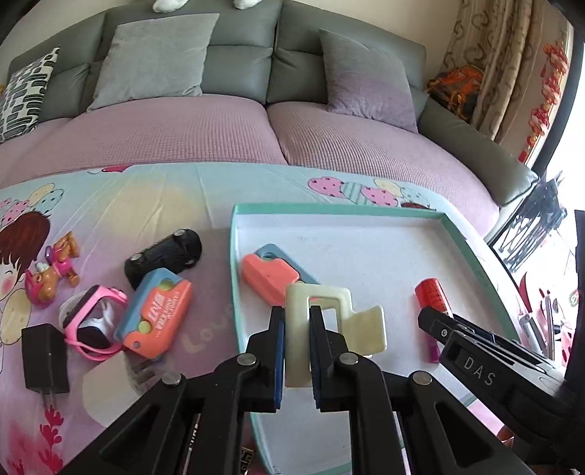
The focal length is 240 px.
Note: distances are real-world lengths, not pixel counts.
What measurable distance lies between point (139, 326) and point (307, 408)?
0.13m

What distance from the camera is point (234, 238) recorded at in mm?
199

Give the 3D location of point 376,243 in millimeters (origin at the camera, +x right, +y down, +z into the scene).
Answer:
(96, 7, 265)

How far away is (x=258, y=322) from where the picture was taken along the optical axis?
177mm

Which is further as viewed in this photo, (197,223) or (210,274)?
(197,223)

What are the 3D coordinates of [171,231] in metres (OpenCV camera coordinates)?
(-0.123, -0.008, 0.225)

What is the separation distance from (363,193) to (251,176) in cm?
16.5

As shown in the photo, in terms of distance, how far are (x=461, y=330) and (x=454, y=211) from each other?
38.5cm

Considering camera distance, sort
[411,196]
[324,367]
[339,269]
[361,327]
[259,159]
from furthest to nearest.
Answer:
[259,159] > [411,196] > [339,269] > [361,327] > [324,367]

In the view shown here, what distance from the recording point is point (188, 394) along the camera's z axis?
0.193 ft

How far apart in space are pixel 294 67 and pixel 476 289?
0.90 metres

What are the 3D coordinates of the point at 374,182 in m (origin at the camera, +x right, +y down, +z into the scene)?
(0.141, -0.096, 0.390)

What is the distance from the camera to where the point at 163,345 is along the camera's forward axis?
138 mm

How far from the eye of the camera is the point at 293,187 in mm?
319

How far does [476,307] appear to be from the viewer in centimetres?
22.5

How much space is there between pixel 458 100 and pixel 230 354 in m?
1.46

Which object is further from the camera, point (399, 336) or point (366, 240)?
point (366, 240)

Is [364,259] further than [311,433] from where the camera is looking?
Yes

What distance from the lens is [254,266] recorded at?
0.19m

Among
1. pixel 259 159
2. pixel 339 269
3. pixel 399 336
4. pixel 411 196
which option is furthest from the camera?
pixel 259 159

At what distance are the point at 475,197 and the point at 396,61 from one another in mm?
657

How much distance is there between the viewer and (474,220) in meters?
0.60

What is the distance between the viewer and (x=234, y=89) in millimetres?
729
